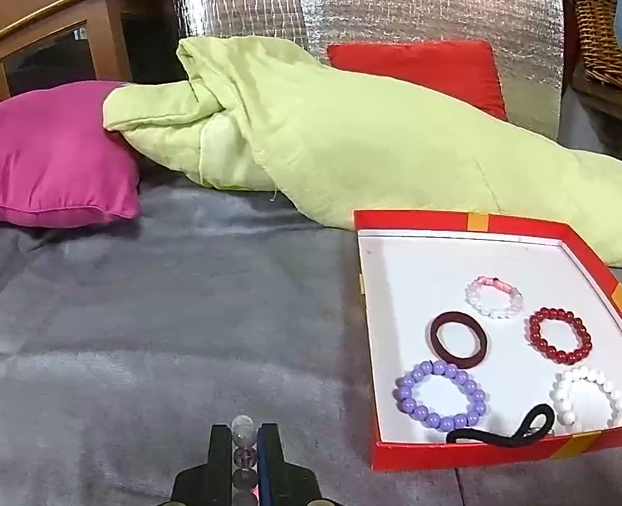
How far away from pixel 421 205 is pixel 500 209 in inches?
3.73

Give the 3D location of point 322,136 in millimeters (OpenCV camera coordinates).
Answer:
(15, -121, 392)

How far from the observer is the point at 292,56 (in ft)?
1.702

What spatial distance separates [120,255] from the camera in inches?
16.77

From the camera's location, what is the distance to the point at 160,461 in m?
0.188

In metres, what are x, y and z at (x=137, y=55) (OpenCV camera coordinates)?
(-0.379, -0.499, 0.788)

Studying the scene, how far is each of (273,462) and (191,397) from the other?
0.543 feet

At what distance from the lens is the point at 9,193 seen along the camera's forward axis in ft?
1.239

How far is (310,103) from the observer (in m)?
0.400

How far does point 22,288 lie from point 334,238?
0.370 meters

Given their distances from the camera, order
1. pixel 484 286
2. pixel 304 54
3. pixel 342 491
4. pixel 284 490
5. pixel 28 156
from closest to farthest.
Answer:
pixel 284 490, pixel 342 491, pixel 484 286, pixel 28 156, pixel 304 54

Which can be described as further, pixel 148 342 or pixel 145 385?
pixel 148 342

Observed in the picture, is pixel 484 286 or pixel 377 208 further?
pixel 377 208

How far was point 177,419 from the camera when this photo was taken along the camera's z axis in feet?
0.712

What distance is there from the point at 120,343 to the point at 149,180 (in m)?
0.289

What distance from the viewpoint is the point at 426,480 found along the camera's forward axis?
0.184 meters

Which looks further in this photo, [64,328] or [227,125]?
[227,125]

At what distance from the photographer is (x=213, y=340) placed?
0.281 metres

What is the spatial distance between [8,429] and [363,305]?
0.981ft

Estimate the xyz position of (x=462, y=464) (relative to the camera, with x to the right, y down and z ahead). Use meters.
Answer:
(0.092, 0.112, 0.186)

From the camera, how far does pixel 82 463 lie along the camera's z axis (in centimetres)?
18.1

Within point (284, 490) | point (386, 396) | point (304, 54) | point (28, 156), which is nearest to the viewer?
point (284, 490)

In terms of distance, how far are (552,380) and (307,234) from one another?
28.6cm
